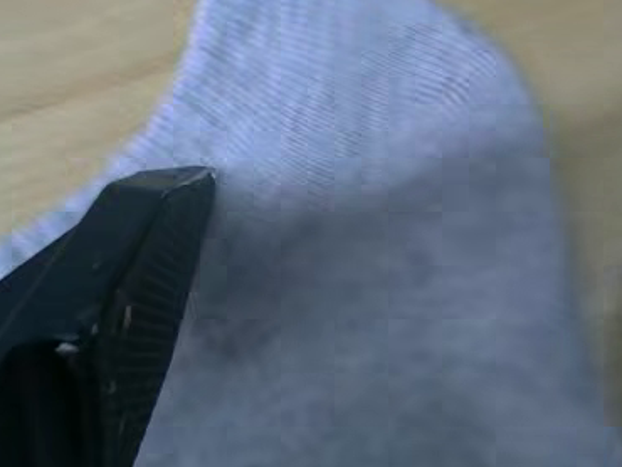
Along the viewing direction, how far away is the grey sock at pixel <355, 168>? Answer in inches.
Roughly 4.2 in from the viewpoint.

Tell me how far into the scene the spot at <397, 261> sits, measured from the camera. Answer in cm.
Maybe 10.0 cm.

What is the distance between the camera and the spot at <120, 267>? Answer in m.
Its depth is about 0.071 m.

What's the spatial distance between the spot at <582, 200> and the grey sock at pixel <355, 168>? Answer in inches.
My estimate is 1.5 in.

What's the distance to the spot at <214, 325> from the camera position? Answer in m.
It's roughly 0.101 m from the lens.

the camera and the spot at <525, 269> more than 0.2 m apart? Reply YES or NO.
NO.

